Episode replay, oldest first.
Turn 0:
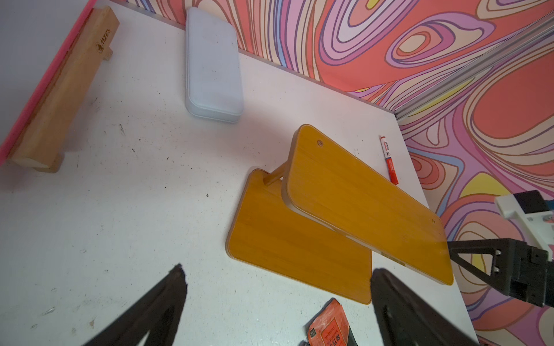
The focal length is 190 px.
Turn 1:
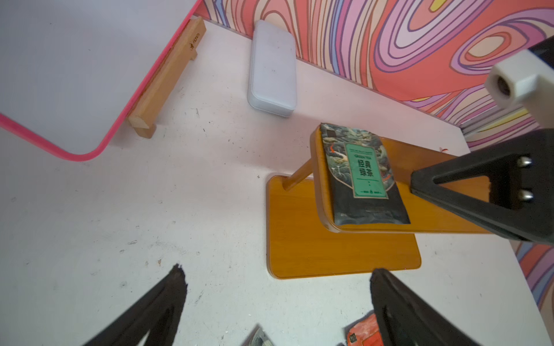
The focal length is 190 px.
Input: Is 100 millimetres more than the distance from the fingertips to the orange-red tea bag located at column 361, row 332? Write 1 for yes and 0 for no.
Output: 0
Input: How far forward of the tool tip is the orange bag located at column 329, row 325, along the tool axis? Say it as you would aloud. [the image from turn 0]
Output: One hundred four millimetres.
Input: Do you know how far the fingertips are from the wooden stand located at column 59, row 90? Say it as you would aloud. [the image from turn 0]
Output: Two hundred fifty-two millimetres.
